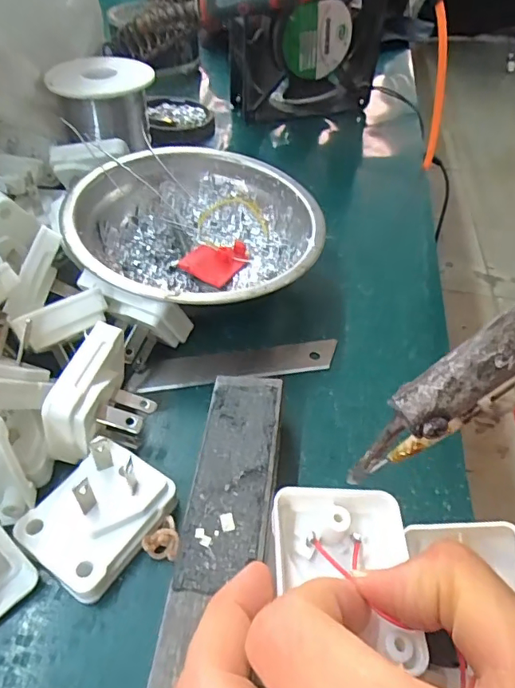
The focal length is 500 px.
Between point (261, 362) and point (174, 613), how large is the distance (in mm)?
122

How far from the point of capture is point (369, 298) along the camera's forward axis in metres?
0.281

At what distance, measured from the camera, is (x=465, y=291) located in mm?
1445

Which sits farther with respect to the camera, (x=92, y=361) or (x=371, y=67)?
(x=371, y=67)

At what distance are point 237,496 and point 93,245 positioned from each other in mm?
159

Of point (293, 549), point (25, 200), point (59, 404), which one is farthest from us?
point (25, 200)

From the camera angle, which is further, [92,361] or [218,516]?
[92,361]

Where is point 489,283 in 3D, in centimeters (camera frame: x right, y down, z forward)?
(67.0, -17.4, 145.6)

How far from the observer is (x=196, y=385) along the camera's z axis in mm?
232

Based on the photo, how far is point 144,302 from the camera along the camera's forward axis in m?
0.217

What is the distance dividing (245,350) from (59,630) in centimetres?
13.7

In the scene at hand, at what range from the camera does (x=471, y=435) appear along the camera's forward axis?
109.9 cm

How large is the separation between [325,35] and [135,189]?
23.4 cm

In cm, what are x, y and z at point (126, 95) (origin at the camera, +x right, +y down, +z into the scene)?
(-8.2, -15.6, 31.7)

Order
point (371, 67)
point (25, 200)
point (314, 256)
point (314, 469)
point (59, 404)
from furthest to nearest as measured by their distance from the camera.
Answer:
point (371, 67)
point (25, 200)
point (314, 256)
point (314, 469)
point (59, 404)

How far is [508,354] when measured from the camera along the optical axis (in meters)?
0.115

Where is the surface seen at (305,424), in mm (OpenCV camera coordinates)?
(21, 35, 222)

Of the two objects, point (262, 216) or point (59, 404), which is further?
point (262, 216)

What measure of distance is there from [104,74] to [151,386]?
22.0 centimetres

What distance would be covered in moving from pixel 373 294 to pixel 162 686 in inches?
8.33

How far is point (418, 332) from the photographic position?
264 mm

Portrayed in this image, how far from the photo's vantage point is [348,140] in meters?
0.440

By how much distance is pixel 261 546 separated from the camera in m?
0.160
